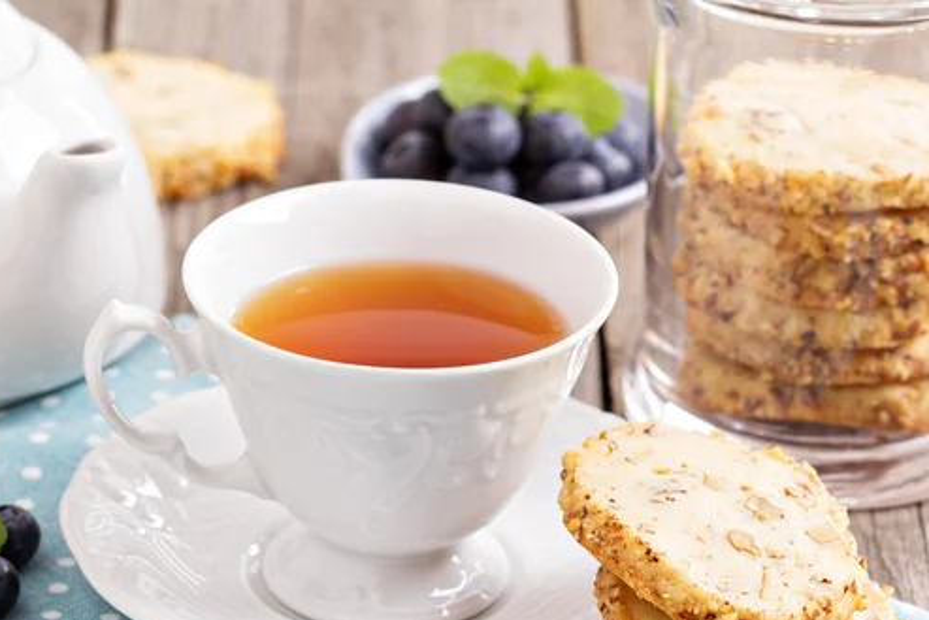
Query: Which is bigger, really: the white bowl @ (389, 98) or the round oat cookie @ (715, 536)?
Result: white bowl
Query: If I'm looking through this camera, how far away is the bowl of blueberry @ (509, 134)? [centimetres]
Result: 82.0
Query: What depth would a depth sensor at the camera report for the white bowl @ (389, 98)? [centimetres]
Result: 87.5
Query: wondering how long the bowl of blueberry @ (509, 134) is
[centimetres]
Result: 9.8
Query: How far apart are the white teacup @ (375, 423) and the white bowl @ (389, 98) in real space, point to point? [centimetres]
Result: 32.6
